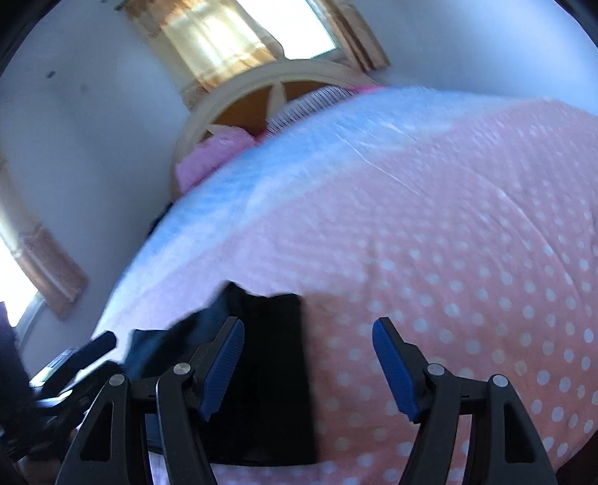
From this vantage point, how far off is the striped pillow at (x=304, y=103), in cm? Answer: Estimated at 134.6 centimetres.
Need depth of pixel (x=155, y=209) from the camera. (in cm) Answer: 196.3 centimetres from the camera.
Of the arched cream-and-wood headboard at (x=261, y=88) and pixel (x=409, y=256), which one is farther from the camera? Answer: The arched cream-and-wood headboard at (x=261, y=88) is more distant.
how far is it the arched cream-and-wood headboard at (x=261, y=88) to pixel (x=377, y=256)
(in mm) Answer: Roughly 1746 millimetres.
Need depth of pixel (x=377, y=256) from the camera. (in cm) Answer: 20.0 centimetres or so.
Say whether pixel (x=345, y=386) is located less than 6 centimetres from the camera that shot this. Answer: no
